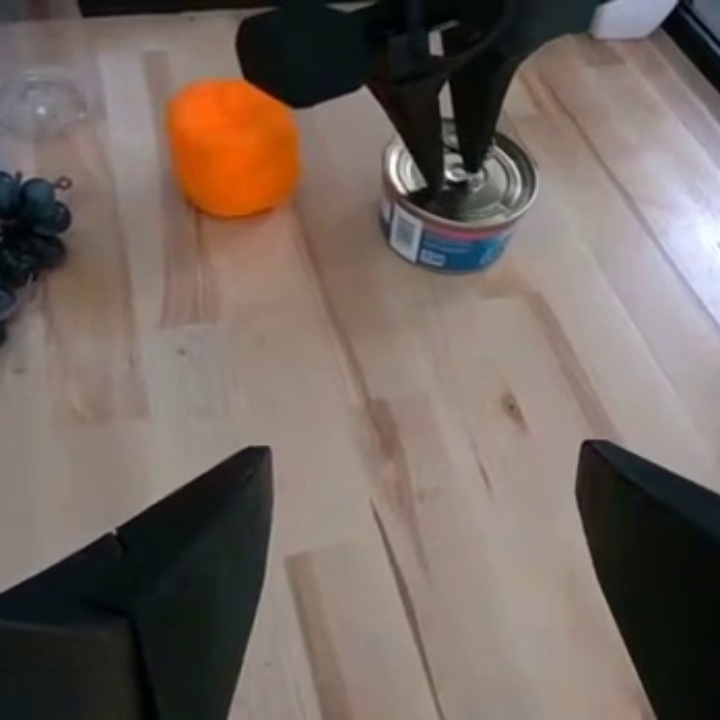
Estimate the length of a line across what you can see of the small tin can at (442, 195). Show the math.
Physical size ≈ 7.5 cm
Endpoints: (384, 184), (522, 212)
Apparent size = sqrt((522 - 384)^2 + (212 - 184)^2) = 141 px
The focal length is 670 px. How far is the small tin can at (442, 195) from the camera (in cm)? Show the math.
Depth = focal length * physical size / apparent size = 670 * 7.5 / 141 = 35.6 cm
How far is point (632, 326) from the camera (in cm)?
37.7
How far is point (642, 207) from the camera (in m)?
0.433
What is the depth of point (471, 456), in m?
0.321
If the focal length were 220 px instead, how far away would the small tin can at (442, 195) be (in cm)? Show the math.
Depth = focal length * physical size / apparent size = 220 * 7.5 / 141 = 11.7 cm
